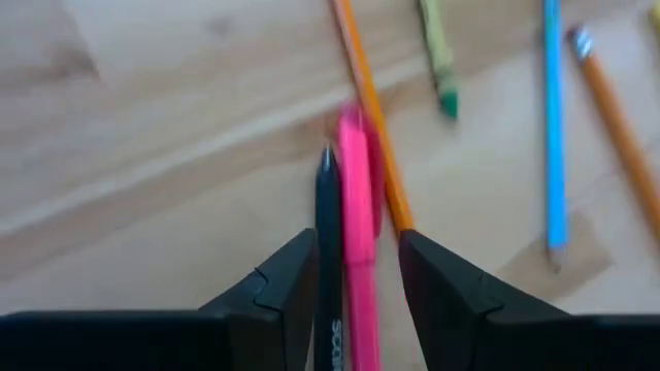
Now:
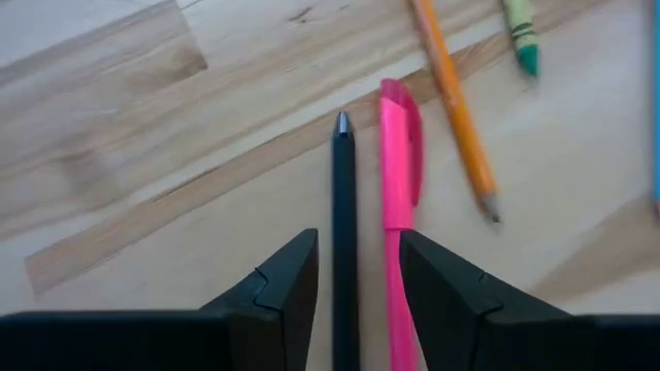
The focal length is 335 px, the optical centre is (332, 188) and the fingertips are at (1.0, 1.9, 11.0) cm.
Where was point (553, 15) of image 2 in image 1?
[469, 64]
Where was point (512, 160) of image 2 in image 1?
[433, 203]
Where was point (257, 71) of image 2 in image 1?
[165, 85]
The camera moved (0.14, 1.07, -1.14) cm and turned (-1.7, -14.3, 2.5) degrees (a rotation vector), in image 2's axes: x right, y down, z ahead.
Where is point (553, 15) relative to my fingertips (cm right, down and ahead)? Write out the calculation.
Match in image 1: (469, 64)
Lens distortion: small, but the parallax is too slight for a reliable depth
Estimated depth ≈ 15.4 cm
Right of the camera = (x - centre x) * depth / focal length = (553 - 332) * 15.4 / 335 = 10.2 cm
Down from the camera = (y - centre y) * depth / focal length = (15 - 188) * 15.4 / 335 = -8.0 cm
From the fingertips = (right, down, depth) - fingertips = (10.2, -8.0, 15.4) - (1.0, 1.9, 11.0) = (9.2, -9.9, 4.4) cm
Between the fingers? no
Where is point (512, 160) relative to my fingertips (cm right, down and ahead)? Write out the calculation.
Match in image 1: (433, 203)
Lens distortion: small
Corrected for the turn = (433, 203) rotated by (1.7, 14.3, -2.5) degrees = (534, 187)
Shift in y = 187 - 160 = 27 px
Pixels from centre = 187 - 188 = -1 px
Depth = (focal length * move down - pixels from centre * move ahead) / shift = (335 * 1.07 - (-1) * (-1.14)) / 27 = (358.45 - 1.14) / 27 = 357.31 / 27 = 13.2 cm
Right of the camera = (x - centre x) * depth / focal length = (512 - 332) * 13.2 / 335 = 7.1 cm
Down from the camera = (y - centre y) * depth / focal length = (160 - 188) * 13.2 / 335 = -1.1 cm
From the fingertips = (right, down, depth) - fingertips = (7.1, -1.1, 13.2) - (1.0, 1.9, 11.0) = (6.1, -3.0, 2.2) cm
Between the fingers? no
